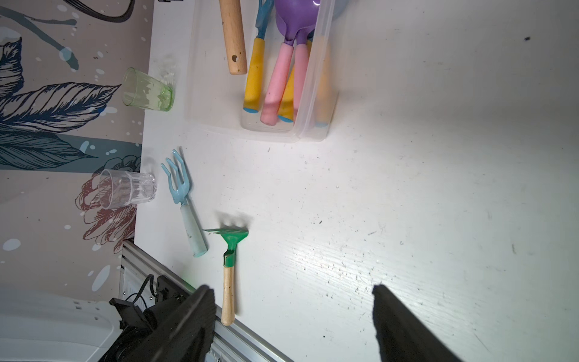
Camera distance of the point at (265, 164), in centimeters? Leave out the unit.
33.0

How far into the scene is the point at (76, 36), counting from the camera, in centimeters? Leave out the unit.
45.3

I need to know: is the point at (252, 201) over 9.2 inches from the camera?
yes

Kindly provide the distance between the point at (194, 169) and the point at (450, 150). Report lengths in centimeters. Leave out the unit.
42.3

